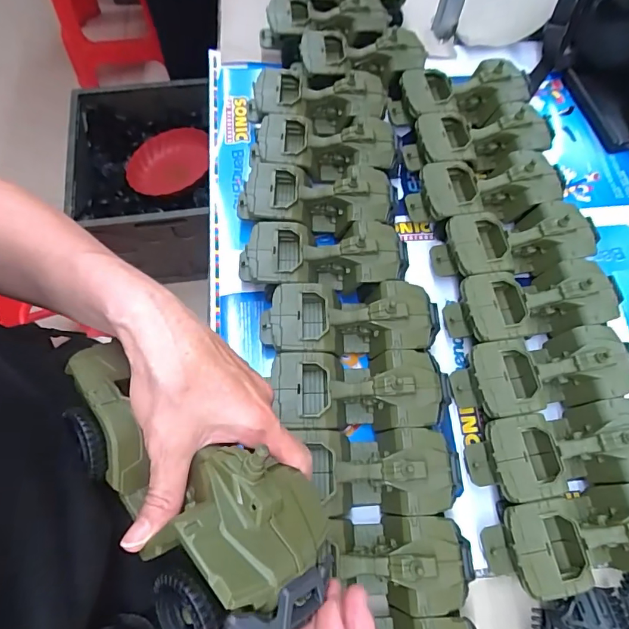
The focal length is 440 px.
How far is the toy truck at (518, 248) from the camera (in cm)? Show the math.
Endpoints: (430, 254), (595, 231)
True size ≈ 20.6 cm
Size in pixels = √((595 − 430)² + (254 − 231)²) = 167 px
Depth = focal length × true size ÷ size in pixels = 440 × 20.6 ÷ 167 = 54.3 cm
